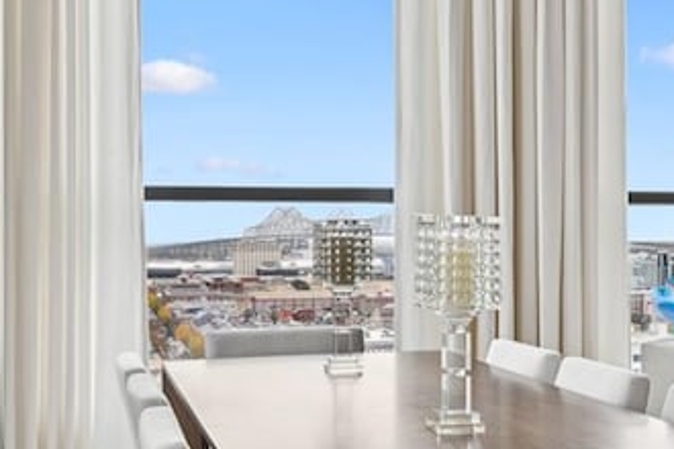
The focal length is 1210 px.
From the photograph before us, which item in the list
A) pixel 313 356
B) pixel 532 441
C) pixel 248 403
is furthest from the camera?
pixel 313 356

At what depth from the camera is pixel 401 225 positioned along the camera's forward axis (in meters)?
4.70

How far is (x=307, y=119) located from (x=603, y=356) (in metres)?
1.54

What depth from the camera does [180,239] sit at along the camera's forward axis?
478 centimetres

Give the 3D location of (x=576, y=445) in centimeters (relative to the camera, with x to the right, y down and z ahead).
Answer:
(40, 37, 200)

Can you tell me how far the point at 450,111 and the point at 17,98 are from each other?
1578 millimetres

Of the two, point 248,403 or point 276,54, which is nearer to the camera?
point 248,403

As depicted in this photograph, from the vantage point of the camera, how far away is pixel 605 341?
16.0ft

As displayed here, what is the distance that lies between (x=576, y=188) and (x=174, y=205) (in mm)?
1580

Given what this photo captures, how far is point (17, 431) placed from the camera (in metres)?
4.38

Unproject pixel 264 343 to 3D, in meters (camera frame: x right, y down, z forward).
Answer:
(-0.21, 0.35, 3.63)

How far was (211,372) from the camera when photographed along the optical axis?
2.93 meters

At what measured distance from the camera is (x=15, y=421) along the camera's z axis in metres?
4.36

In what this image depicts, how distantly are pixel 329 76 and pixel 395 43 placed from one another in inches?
13.6

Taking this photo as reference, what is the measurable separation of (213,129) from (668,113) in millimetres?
2030

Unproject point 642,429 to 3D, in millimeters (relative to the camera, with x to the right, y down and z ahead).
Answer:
(547, 369, 2143)

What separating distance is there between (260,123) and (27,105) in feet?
3.11

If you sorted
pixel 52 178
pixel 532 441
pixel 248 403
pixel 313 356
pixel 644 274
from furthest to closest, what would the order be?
pixel 644 274
pixel 52 178
pixel 313 356
pixel 248 403
pixel 532 441

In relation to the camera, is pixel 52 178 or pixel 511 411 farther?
pixel 52 178

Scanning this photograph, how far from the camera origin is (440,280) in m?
2.12

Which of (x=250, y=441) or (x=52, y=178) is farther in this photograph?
(x=52, y=178)

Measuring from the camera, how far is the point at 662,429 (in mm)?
2144

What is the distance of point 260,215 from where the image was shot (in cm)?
485
